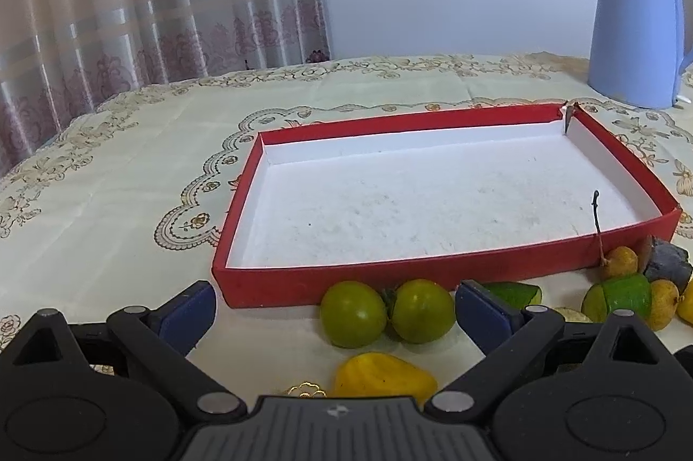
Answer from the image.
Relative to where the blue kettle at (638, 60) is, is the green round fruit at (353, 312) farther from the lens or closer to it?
closer
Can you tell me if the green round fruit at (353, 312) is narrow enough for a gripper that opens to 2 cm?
no
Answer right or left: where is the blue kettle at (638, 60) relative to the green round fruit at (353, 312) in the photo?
right
